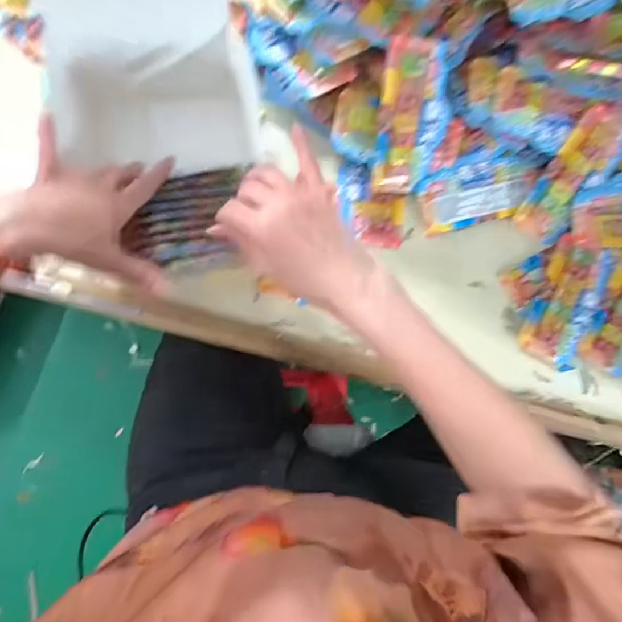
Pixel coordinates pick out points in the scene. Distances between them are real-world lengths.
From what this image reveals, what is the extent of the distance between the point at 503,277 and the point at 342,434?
29.5 centimetres

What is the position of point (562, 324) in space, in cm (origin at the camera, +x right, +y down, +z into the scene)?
(28.4, 1.6, 45.7)

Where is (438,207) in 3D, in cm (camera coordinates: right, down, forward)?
(14.7, -12.0, 46.6)

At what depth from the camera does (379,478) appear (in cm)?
46.5

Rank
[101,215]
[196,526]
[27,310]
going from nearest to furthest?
1. [196,526]
2. [101,215]
3. [27,310]

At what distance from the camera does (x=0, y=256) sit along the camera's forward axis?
0.237m

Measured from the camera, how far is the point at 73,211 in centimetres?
28.8

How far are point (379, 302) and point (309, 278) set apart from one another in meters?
0.054

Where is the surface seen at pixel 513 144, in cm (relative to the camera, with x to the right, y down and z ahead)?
(23.2, -19.1, 46.2)

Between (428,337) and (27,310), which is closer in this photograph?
(428,337)

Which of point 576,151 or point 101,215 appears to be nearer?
point 101,215

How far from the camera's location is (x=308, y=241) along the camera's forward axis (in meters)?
0.279

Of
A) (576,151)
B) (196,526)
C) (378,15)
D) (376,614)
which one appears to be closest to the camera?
(376,614)

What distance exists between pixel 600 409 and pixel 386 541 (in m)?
0.341

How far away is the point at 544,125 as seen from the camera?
444mm

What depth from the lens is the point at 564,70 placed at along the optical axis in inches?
16.59

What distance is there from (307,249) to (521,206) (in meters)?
0.319

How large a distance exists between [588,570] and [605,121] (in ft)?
1.454

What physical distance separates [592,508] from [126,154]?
52.8 cm

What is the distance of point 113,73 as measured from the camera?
0.417 m

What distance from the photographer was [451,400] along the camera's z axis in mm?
301

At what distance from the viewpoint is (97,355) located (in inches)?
38.98

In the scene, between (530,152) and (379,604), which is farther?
(530,152)
